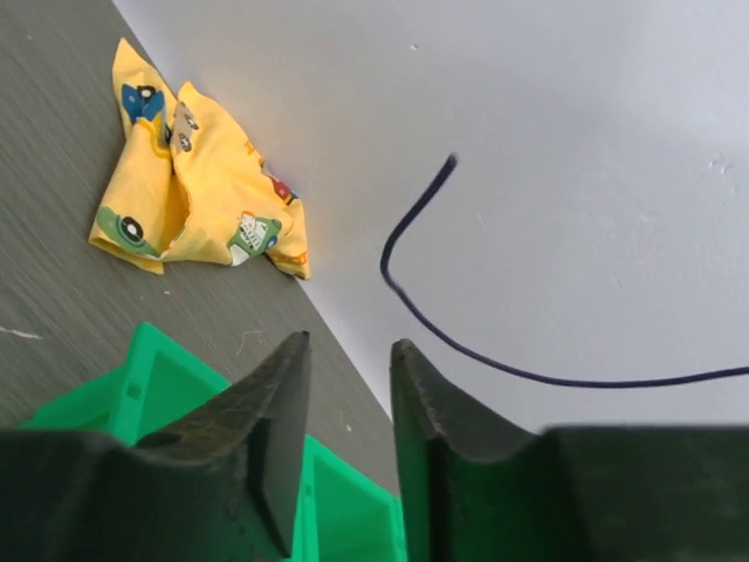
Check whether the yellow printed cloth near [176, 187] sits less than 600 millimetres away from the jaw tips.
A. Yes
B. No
A

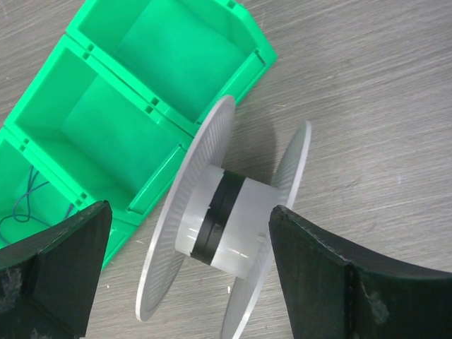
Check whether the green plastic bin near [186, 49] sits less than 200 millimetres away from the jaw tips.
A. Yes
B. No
B

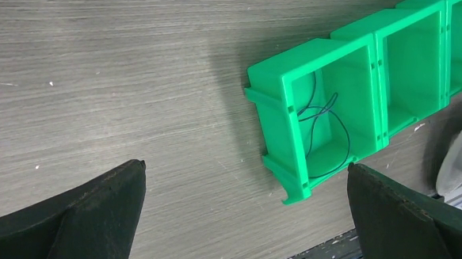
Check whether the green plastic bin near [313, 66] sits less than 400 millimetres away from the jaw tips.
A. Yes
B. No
A

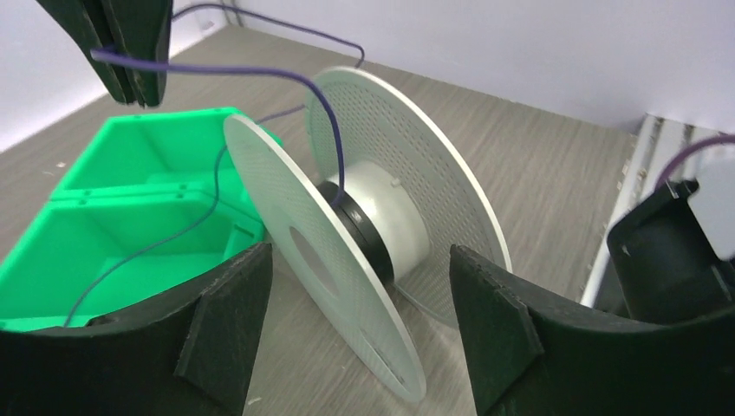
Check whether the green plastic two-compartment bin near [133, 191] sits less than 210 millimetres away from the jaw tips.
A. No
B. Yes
A

